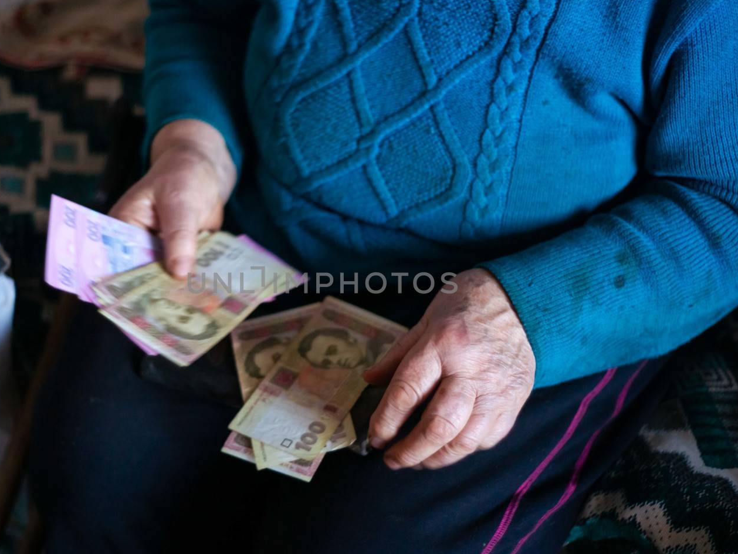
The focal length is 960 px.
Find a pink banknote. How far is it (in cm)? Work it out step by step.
Position in the image: (92, 250)
Edges: (47, 231), (156, 259)
Span in the image = √((156 - 47)² + (259 - 231)²) = 113 px
Real span ≈ 9.0 cm
Distance from the camera = focal length × real span / span in the image = 960 × 9.0 / 113 = 76.5 cm
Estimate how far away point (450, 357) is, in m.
0.662
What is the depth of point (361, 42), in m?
0.728
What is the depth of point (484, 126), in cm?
70.9
